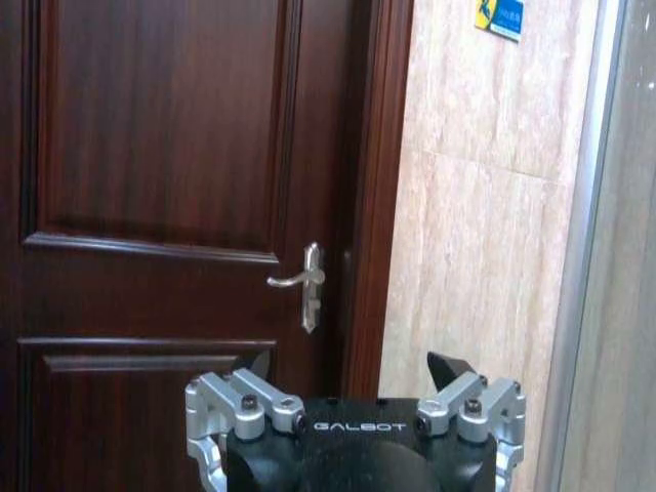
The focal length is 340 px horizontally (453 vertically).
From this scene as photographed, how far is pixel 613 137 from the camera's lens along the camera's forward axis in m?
0.78

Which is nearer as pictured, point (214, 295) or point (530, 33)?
point (214, 295)

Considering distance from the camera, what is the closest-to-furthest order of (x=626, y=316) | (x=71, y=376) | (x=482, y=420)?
(x=482, y=420) < (x=71, y=376) < (x=626, y=316)

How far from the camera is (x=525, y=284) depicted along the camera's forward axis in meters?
0.79

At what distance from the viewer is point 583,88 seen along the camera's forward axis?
0.81 meters

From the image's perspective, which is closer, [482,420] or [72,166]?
[482,420]

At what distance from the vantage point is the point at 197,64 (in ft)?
2.03

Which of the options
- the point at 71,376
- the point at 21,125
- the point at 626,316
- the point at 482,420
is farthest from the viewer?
the point at 626,316

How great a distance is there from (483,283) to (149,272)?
68.9cm

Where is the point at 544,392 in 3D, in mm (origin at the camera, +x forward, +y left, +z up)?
(834, -526, -274)

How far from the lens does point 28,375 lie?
1.871 feet

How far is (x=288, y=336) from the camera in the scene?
71.5 centimetres

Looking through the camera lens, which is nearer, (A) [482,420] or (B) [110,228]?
(A) [482,420]

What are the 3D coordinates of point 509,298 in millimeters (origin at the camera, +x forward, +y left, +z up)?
(772, -406, -91)

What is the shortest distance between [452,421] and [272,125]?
61.1 centimetres

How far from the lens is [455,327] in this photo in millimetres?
727

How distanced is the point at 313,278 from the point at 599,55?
30.76 inches

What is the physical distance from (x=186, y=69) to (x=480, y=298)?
69.8cm

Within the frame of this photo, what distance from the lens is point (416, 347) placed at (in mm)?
699

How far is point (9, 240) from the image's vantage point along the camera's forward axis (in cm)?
54.8

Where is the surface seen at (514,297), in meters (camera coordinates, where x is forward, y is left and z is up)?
(0.777, -0.418, -0.090)

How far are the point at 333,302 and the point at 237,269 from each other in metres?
0.21

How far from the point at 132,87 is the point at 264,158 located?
24.7 cm
